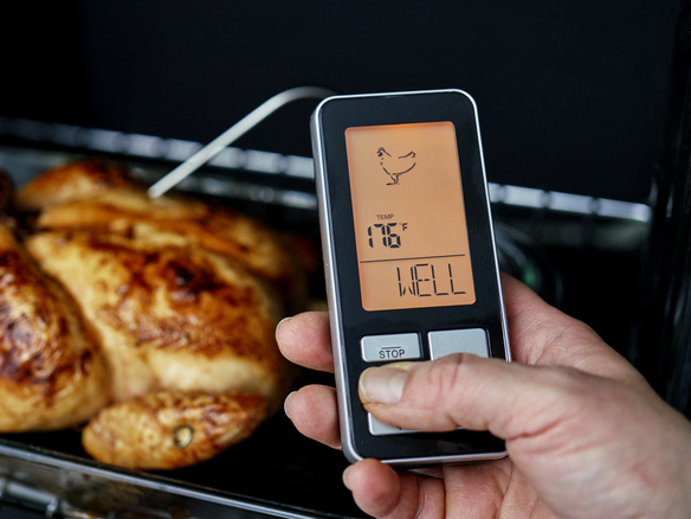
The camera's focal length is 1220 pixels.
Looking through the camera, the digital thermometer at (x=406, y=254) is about 44 cm away.
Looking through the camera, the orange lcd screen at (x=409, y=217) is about 44 cm away.
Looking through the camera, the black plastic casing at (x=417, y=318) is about 43 cm away.
